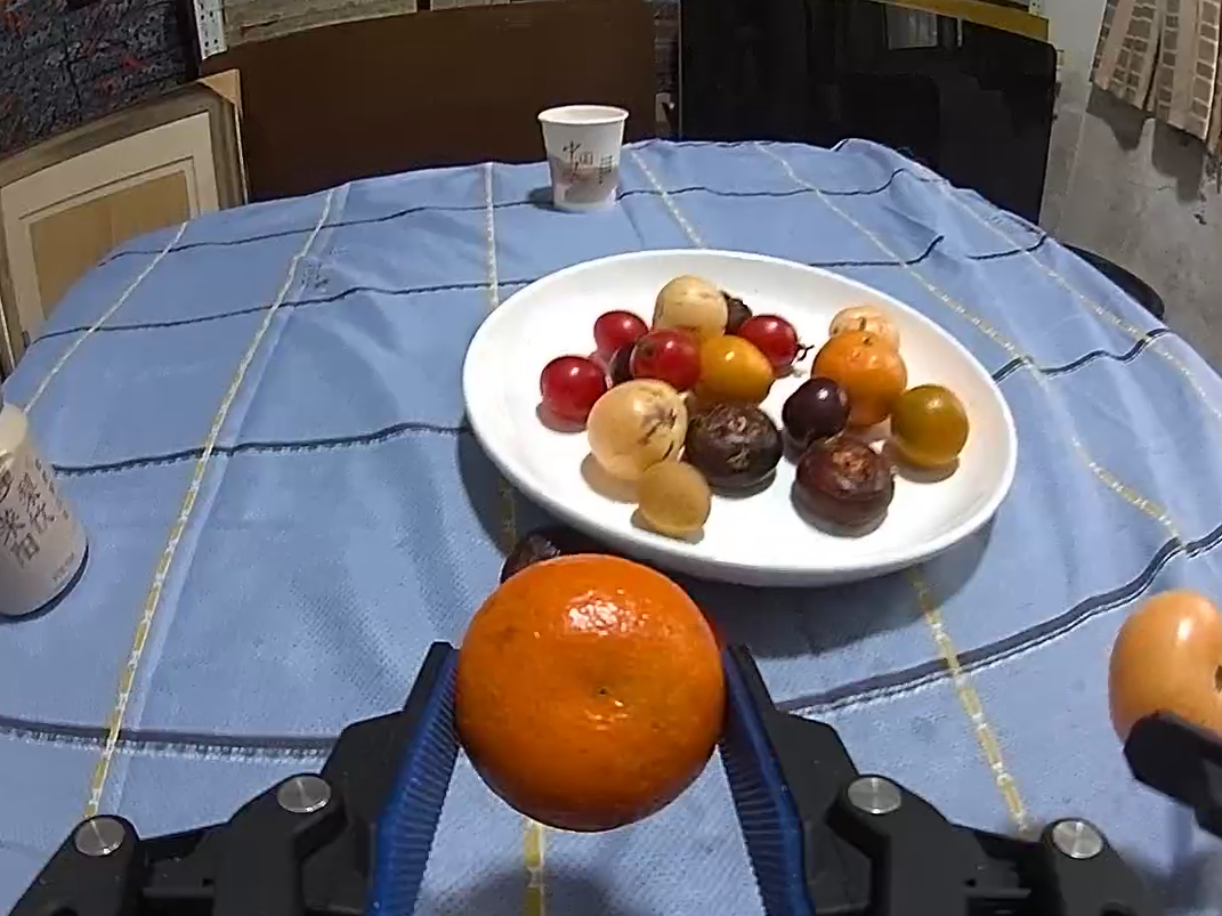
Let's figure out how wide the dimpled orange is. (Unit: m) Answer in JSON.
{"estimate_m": 0.042}
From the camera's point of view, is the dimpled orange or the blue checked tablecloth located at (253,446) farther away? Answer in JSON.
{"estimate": "blue checked tablecloth"}
